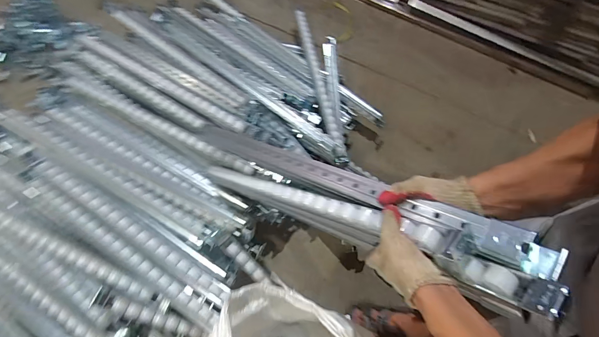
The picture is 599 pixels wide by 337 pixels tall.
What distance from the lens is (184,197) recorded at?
985 mm

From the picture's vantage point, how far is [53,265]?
96.6 cm

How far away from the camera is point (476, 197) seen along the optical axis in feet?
1.45

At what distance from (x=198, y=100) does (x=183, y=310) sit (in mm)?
649

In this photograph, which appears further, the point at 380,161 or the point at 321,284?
the point at 380,161

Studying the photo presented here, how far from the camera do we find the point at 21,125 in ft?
3.43

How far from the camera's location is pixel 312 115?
133.1 centimetres

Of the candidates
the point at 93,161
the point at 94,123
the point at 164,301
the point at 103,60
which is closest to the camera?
the point at 164,301

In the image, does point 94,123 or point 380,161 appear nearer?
point 94,123

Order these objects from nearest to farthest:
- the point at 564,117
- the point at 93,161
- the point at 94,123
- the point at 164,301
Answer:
the point at 164,301
the point at 93,161
the point at 94,123
the point at 564,117

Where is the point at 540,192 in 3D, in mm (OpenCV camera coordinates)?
(316, 31, 423)

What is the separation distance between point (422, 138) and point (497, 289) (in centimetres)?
115.3

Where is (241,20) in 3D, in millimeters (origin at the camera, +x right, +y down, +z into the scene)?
(-285, -722, 1575)

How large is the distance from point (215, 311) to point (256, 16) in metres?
1.55

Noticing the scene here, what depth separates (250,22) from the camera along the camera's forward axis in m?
1.59

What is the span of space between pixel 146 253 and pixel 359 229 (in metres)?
0.67

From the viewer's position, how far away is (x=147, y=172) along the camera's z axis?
3.349ft

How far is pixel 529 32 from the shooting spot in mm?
1499

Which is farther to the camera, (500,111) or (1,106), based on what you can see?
(500,111)

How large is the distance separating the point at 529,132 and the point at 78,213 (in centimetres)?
174.8

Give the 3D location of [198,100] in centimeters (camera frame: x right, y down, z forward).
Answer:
(-33.8, -22.8, 108.4)

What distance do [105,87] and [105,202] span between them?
516 millimetres

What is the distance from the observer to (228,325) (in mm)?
613
